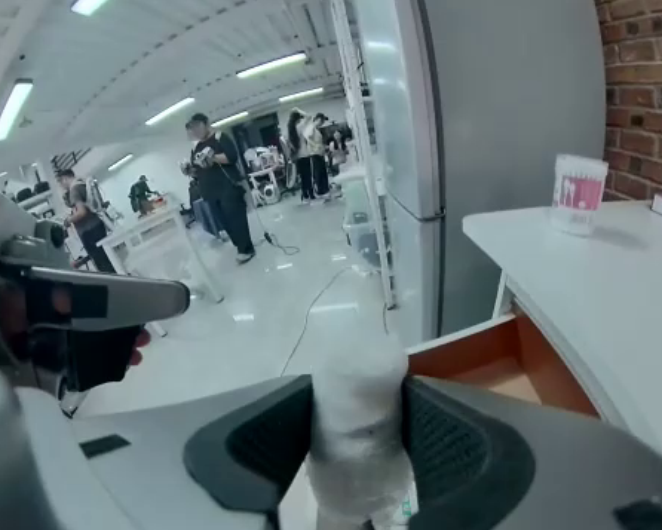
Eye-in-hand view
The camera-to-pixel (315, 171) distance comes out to 3.47 m.
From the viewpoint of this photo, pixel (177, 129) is 3.31 m away.
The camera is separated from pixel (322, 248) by 2.11 m.
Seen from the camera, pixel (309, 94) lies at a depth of 3.41 m.
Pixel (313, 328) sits 1.23 m from the camera.
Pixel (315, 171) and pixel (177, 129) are 2.65 m apart.
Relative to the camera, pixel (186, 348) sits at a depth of 1.31 m.
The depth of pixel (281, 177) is 3.88 m.
